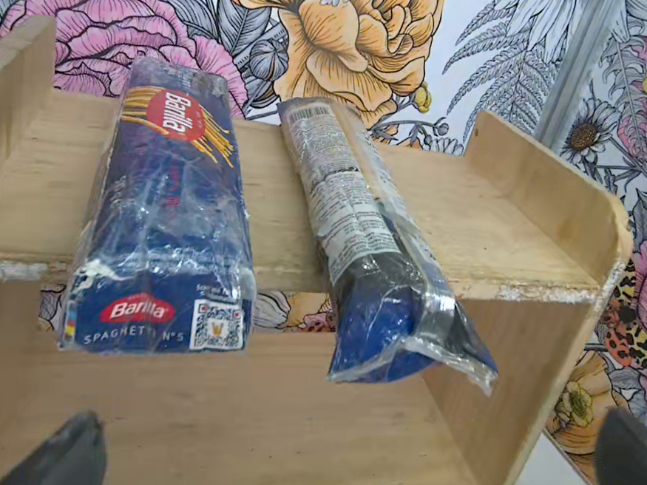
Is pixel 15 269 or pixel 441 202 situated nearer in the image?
pixel 15 269

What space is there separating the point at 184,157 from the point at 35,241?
0.074 m

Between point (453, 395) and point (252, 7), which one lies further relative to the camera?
point (252, 7)

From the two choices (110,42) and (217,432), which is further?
(110,42)

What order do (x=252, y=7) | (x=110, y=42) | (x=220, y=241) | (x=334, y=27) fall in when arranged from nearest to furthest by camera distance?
(x=220, y=241), (x=110, y=42), (x=252, y=7), (x=334, y=27)

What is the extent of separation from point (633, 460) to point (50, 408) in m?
0.437

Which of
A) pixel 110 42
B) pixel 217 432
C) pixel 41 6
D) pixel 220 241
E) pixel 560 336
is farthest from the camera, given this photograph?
pixel 110 42

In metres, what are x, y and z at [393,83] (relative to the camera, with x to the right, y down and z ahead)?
(0.102, -0.217, 0.693)

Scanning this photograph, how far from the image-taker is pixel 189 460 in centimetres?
42.2

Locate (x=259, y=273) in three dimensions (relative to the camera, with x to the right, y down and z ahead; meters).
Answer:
(-0.033, 0.013, 0.265)

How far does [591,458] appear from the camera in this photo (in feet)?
2.796

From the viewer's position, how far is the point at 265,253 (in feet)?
0.904

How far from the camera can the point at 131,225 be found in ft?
0.627

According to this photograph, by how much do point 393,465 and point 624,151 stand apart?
0.600m

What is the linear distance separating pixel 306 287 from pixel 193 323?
0.092 meters

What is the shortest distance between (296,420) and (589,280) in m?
0.273

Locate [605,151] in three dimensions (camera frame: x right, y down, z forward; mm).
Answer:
(466, -142, 784)

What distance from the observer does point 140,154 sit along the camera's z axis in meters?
0.232

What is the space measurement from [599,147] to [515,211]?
49.7cm

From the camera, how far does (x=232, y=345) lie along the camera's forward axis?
7.98 inches

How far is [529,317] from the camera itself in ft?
1.333

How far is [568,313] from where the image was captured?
368 millimetres

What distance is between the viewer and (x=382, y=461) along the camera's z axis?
46.1cm
